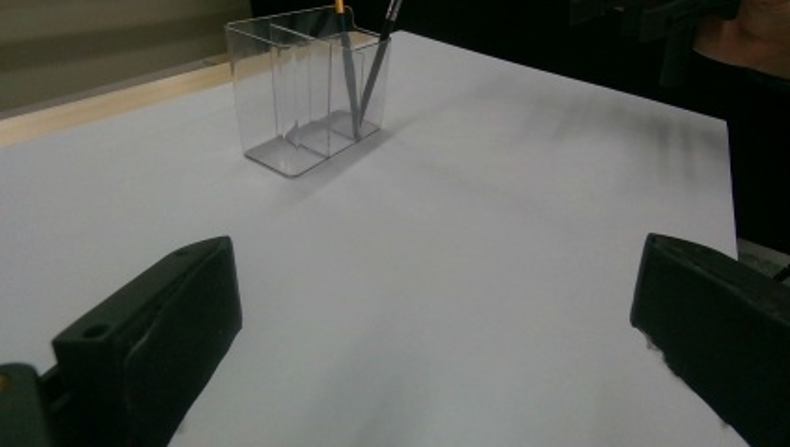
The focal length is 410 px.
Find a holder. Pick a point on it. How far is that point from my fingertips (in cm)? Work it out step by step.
Where the fingertips would meet: pixel (429, 250), depth ≈ 11.4 cm
Holder: pixel (304, 92), depth ≈ 28.5 cm
Forward = object depth - fingertip depth = 28.5 - 11.4 = 17.1 cm
Right of the fingertips ≈ -7.4 cm
Down from the fingertips ≈ -10.0 cm
Total distance = √(forward² + right² + down²) = √(17.1² + (-7.4)² + (-10.0)²) = 21.1 cm
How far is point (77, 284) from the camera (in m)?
0.217
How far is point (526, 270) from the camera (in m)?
0.265
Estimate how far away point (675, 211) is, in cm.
34.1
